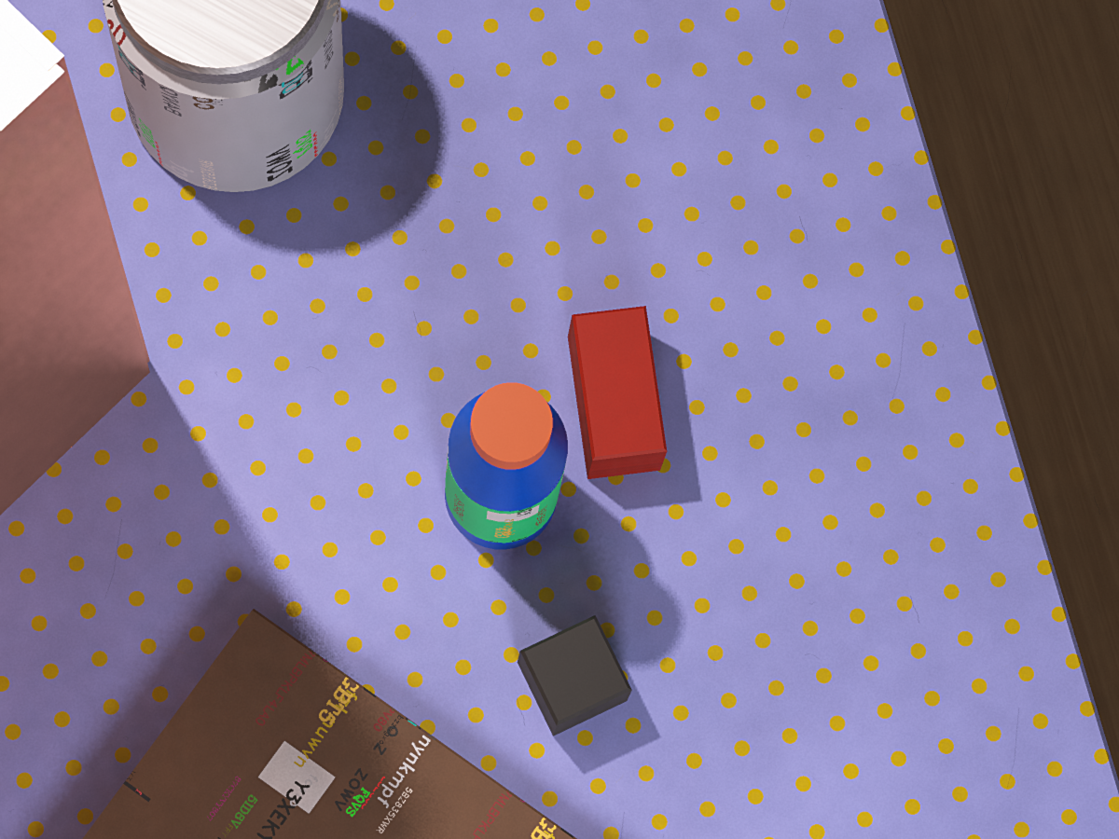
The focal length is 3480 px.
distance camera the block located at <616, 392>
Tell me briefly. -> 138 centimetres.
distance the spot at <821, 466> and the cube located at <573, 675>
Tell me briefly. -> roughly 14 centimetres
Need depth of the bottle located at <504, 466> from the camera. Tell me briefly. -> Estimated at 128 centimetres.
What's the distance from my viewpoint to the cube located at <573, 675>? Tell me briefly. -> About 136 centimetres from the camera.
